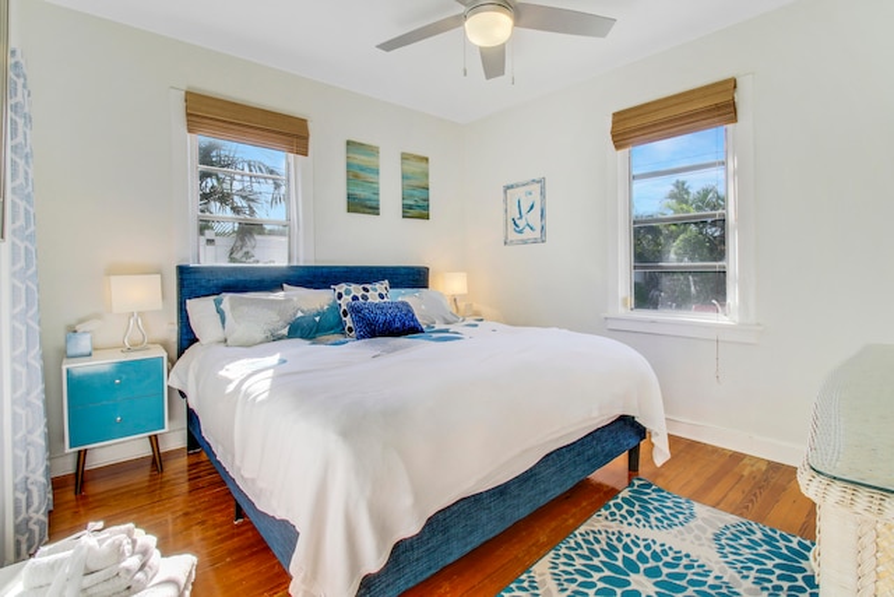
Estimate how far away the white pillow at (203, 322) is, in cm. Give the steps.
Edges: (201, 296), (208, 343)
Physical size ~ 30.4 cm
Size in the image = sqrt((208 - 201)**2 + (343 - 296)**2) = 48 px
Focal length ~ 430 px
Depth = focal length * physical size / size in the image = 430 * 30.4 / 48 = 272.3 cm
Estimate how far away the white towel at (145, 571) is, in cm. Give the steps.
Edges: (160, 555), (131, 593)
Physical size ~ 12.5 cm
Size in the image = sqrt((160 - 131)**2 + (593 - 555)**2) = 48 px
Depth = focal length * physical size / size in the image = 430 * 12.5 / 48 = 112.0 cm
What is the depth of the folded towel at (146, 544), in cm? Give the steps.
Edges: (144, 530), (144, 556)
Physical size ~ 7.2 cm
Size in the image = 556 - 530 = 26 px
Depth = focal length * physical size / size in the image = 430 * 7.2 / 26 = 119.1 cm
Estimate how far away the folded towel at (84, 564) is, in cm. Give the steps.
Edges: (20, 573), (152, 572)
Physical size ~ 33.0 cm
Size in the image = sqrt((152 - 20)**2 + (573 - 572)**2) = 132 px
Depth = focal length * physical size / size in the image = 430 * 33.0 / 132 = 107.5 cm
